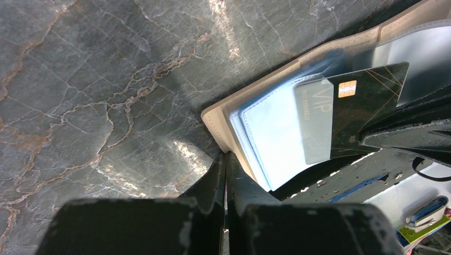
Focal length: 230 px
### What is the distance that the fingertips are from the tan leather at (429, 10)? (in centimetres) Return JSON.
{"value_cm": 14.1}

